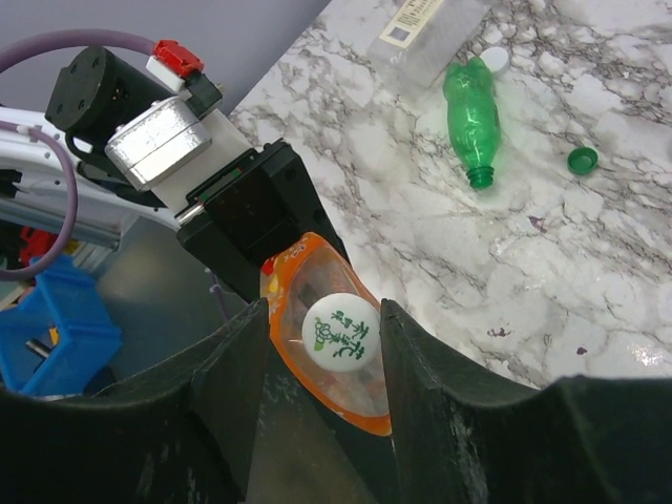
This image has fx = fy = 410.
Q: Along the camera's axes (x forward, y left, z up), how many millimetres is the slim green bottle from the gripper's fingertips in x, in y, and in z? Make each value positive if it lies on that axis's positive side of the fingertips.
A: [333, -166, 166]
